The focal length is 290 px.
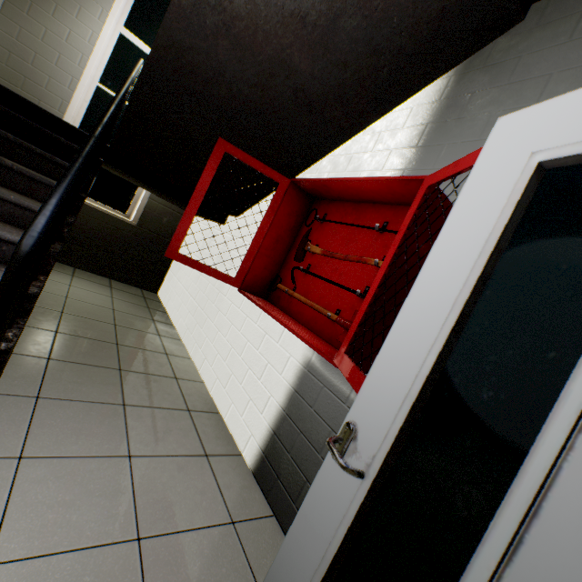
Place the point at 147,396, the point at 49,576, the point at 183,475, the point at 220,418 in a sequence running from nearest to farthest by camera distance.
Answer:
the point at 49,576
the point at 183,475
the point at 147,396
the point at 220,418

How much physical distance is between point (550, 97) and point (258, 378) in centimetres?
243

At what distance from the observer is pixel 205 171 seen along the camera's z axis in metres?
2.23

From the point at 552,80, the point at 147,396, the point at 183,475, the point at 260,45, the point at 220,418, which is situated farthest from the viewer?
the point at 220,418

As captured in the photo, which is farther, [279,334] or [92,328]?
[92,328]

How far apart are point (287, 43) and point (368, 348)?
200cm

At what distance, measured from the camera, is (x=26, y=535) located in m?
1.14

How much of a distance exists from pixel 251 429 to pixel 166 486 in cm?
70

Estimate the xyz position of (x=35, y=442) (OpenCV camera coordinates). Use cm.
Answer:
(-134, 79, 153)

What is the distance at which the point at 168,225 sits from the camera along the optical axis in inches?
203

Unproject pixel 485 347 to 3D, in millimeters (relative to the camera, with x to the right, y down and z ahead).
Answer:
(455, 133, 682)

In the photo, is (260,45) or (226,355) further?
(226,355)

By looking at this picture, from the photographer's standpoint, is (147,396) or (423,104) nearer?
(423,104)

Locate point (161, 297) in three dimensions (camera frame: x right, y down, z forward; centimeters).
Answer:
(-229, 12, 514)

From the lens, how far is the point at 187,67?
2.12m

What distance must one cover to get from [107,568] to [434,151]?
2.64 metres

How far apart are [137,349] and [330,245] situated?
7.37ft

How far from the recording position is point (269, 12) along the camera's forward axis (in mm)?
1758

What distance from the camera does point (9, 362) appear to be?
6.52 feet

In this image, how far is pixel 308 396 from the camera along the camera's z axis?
1.91 metres

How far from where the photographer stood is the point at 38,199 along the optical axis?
84.4 inches

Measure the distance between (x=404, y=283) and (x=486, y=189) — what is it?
746 mm

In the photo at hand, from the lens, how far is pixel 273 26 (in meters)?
1.82
